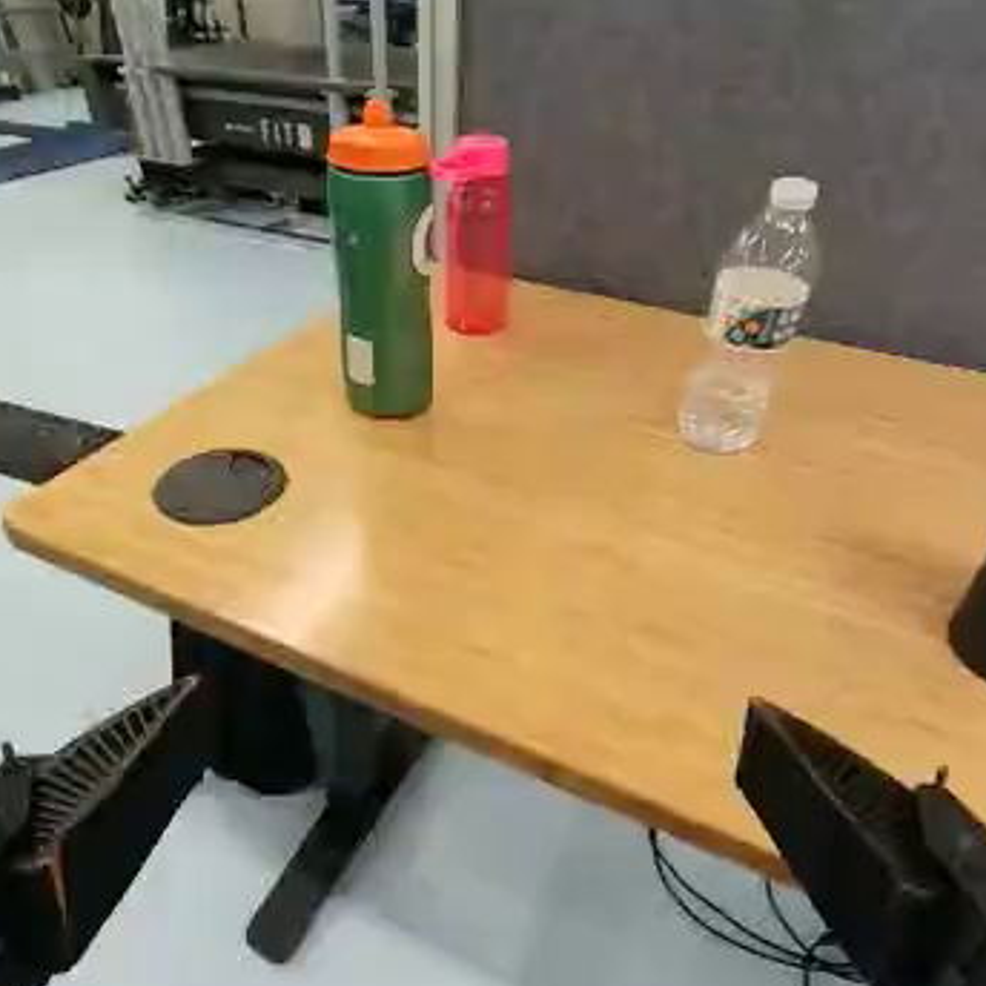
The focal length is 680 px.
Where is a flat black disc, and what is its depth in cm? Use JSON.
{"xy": [216, 488], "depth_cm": 49.6}
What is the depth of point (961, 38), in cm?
56.7
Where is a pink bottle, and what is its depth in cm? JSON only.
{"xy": [480, 247], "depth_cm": 65.4}
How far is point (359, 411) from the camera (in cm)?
57.5
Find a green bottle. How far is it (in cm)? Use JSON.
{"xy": [388, 296], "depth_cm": 50.3}
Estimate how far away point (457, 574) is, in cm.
43.7
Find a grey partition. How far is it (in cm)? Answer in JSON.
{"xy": [846, 84], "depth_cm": 61.7}
